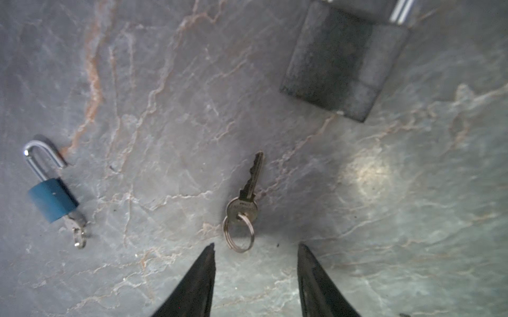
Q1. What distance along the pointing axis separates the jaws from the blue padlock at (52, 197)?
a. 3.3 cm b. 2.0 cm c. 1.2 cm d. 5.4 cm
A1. a. 3.3 cm

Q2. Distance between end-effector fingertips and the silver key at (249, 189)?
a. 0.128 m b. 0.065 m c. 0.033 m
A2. c. 0.033 m

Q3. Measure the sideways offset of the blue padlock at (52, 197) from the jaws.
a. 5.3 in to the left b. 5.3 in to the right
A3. a. 5.3 in to the left

